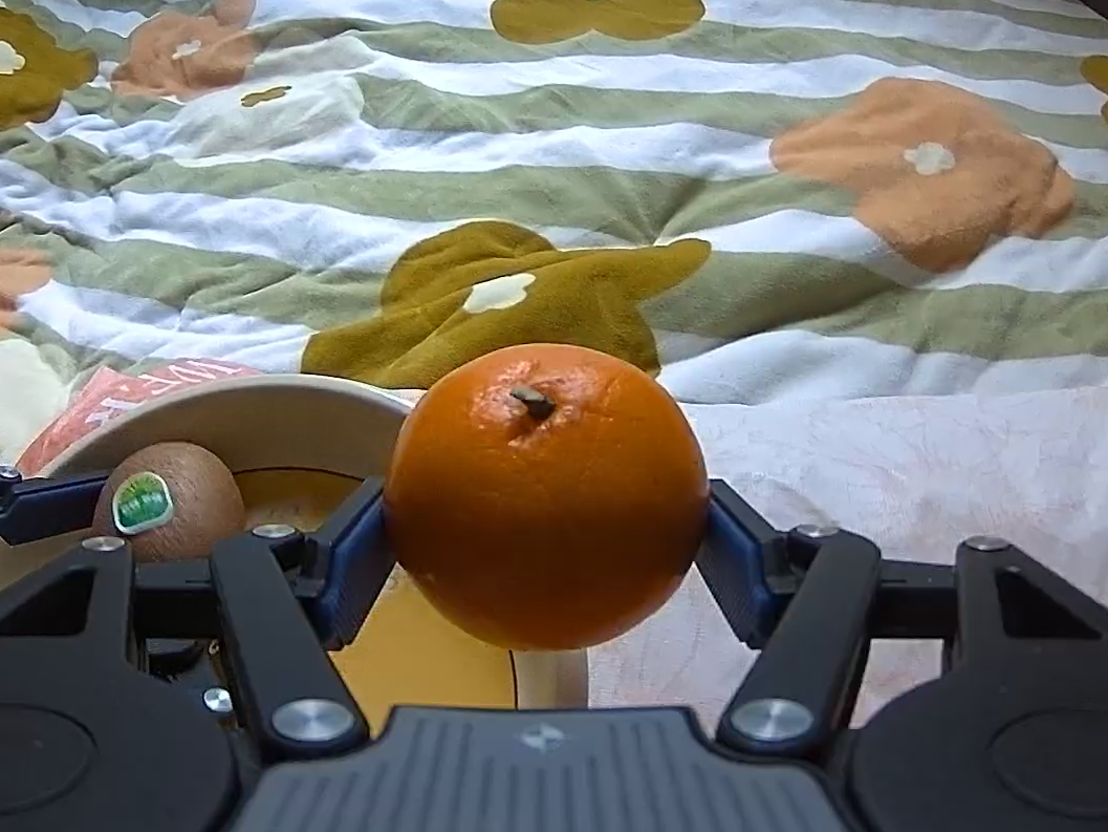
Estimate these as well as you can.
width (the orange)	5 centimeters
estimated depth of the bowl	24 centimeters
